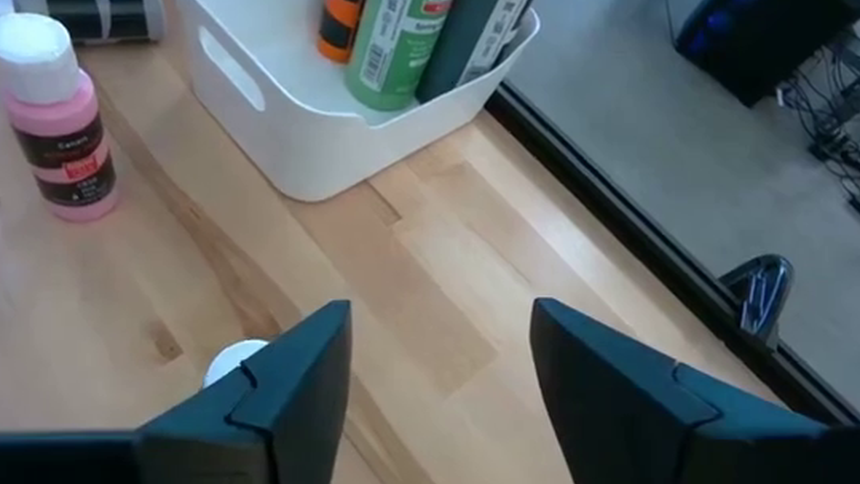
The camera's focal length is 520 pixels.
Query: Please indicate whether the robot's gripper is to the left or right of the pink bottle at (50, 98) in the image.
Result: right
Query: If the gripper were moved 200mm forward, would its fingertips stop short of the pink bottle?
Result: no
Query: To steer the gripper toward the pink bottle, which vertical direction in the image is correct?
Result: up
